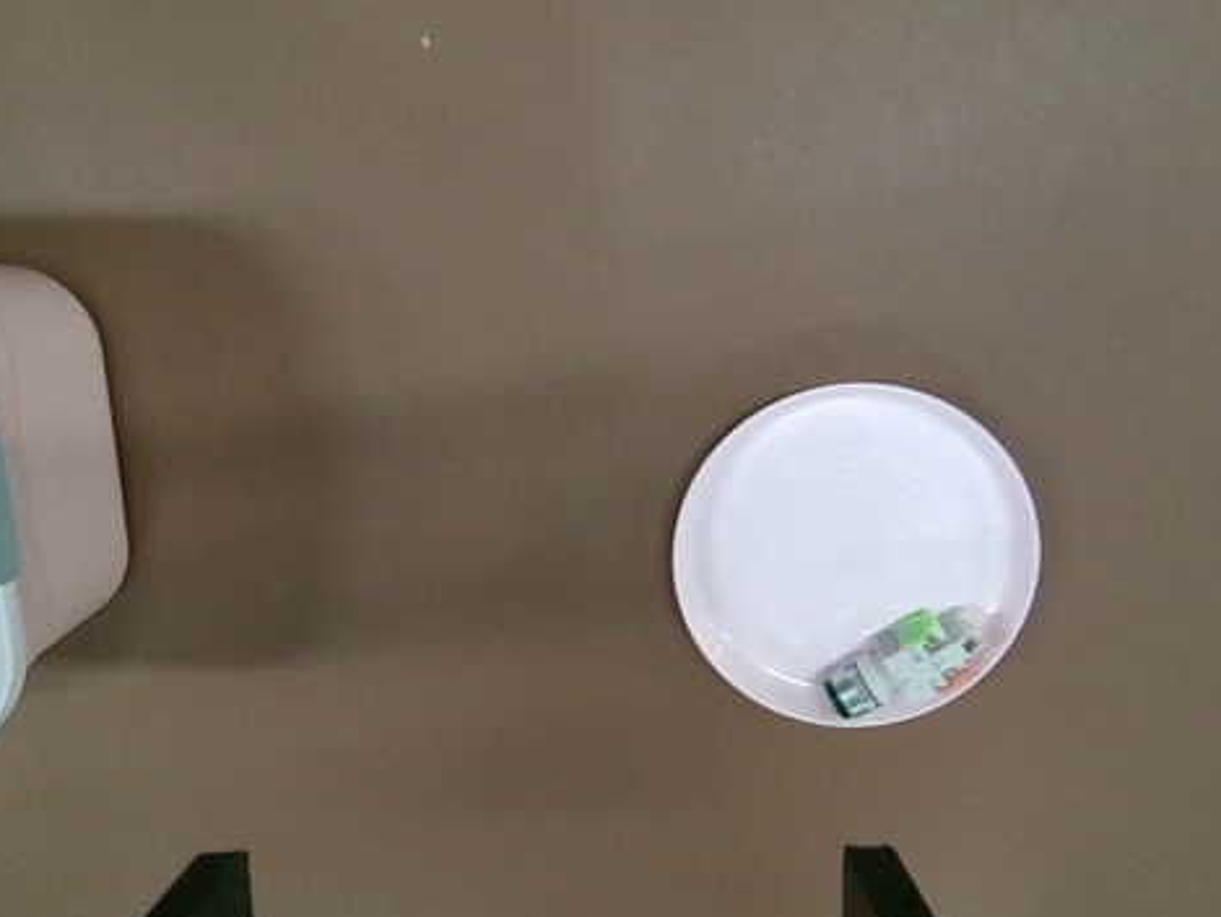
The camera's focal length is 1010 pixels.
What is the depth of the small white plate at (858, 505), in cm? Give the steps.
Physical span ≈ 18.5 cm
Opposite edges: (674, 555), (1037, 555)
Span in pixels = 1037 - 674 = 363 px
Distance from the camera = focal length · physical span / span in pixels = 1010 · 18.5 / 363 = 51.5 cm
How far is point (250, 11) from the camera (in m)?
0.496
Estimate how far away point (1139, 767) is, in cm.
54.5
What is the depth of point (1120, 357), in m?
0.493
